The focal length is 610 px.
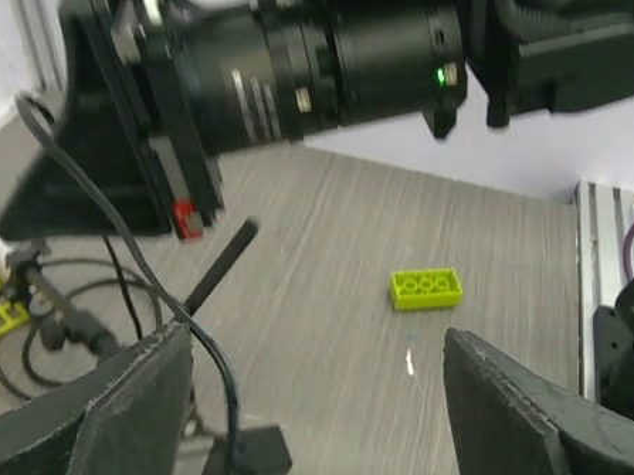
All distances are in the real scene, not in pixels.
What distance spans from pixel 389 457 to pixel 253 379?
13.2 cm

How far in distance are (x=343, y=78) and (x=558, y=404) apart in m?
0.163

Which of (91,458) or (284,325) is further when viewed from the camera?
(284,325)

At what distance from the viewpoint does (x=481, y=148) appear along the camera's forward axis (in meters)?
0.752

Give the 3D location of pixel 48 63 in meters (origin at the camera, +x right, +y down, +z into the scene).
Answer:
(-0.362, -0.235, 0.840)

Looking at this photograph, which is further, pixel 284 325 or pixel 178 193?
pixel 284 325

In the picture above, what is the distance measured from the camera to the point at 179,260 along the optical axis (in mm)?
621

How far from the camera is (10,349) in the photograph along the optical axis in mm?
531

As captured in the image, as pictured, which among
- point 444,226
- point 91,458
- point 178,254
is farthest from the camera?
point 444,226

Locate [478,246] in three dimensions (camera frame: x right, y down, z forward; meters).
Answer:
(0.175, 0.010, 0.662)

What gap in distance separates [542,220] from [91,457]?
0.683 meters

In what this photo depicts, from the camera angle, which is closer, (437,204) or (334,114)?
(334,114)

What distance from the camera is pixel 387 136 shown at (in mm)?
762

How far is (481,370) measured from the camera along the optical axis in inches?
4.38

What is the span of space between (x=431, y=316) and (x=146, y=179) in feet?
1.318

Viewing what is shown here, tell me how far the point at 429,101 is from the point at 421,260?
16.23 inches

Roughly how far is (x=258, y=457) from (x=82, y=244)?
1.078ft

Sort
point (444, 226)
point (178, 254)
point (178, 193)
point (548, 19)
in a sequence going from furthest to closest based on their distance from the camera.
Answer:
1. point (444, 226)
2. point (178, 254)
3. point (178, 193)
4. point (548, 19)

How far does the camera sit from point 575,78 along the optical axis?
0.226 meters

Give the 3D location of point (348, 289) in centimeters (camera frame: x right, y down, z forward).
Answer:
(3.1, 5.2, 60.4)

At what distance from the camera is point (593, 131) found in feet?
2.318

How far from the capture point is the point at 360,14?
8.83 inches

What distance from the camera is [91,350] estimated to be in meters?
0.489
